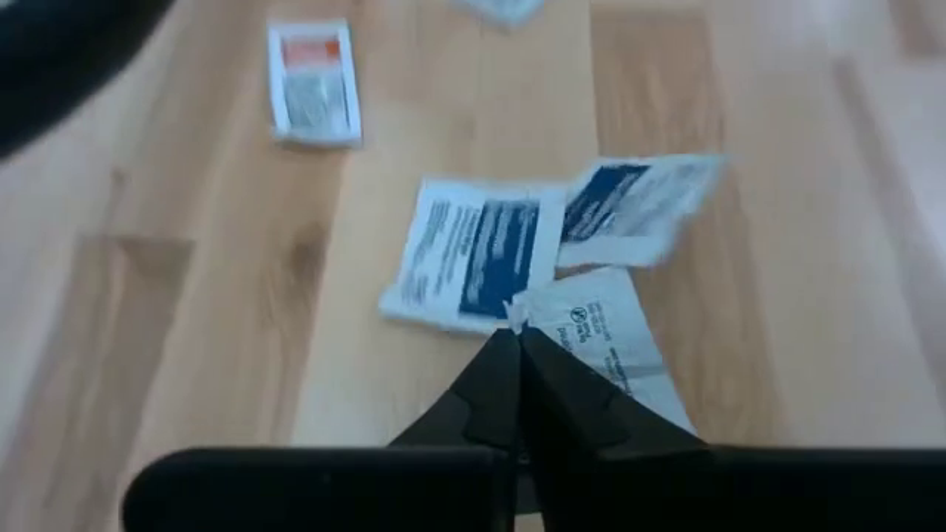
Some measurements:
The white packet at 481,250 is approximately 0.047 meters in width.
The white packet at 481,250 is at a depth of 0.150 meters.
